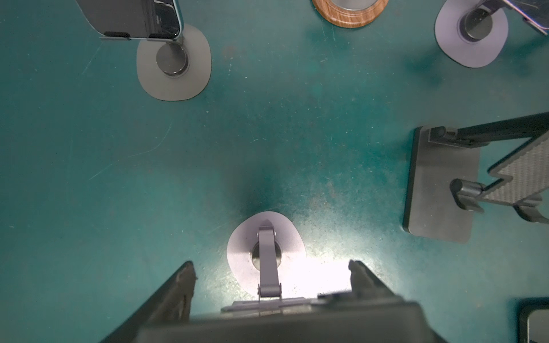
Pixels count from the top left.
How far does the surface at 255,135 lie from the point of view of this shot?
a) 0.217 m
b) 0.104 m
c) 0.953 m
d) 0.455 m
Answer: a
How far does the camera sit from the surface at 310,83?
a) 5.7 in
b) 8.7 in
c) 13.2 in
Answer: b
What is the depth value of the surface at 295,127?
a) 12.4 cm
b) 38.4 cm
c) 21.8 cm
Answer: c
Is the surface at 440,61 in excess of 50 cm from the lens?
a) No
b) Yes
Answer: a
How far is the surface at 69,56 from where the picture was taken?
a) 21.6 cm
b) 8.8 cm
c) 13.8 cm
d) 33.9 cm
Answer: a
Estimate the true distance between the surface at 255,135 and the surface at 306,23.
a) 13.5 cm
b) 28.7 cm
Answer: a
